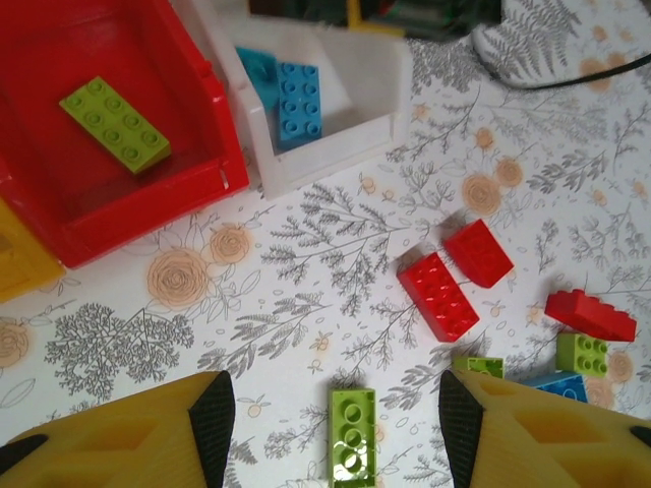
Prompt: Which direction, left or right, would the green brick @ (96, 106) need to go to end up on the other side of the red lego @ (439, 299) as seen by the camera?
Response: right

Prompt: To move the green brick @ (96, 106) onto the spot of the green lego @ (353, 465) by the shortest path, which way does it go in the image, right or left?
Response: right

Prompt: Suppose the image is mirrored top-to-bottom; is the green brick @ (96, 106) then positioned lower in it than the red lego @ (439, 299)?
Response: yes

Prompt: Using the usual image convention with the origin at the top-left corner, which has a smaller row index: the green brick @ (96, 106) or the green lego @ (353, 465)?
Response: the green brick

